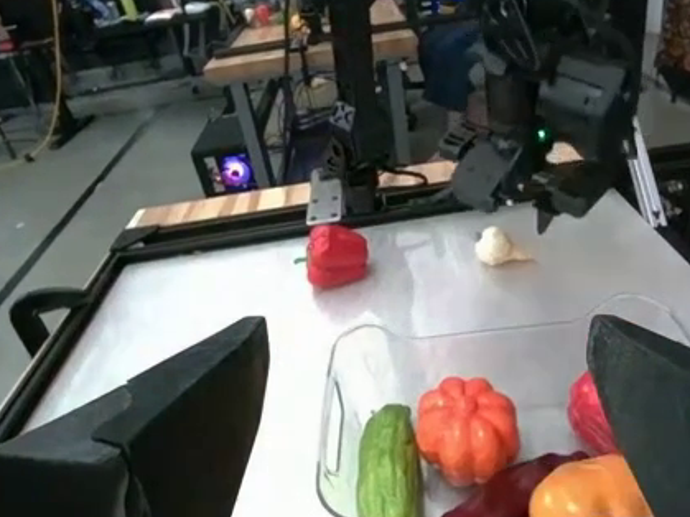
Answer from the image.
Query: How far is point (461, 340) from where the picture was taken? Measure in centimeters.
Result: The camera sees point (461, 340) at a depth of 44.9 centimeters.
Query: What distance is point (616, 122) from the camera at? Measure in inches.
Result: The camera sees point (616, 122) at a depth of 16.2 inches.
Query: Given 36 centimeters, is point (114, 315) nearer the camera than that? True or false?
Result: False
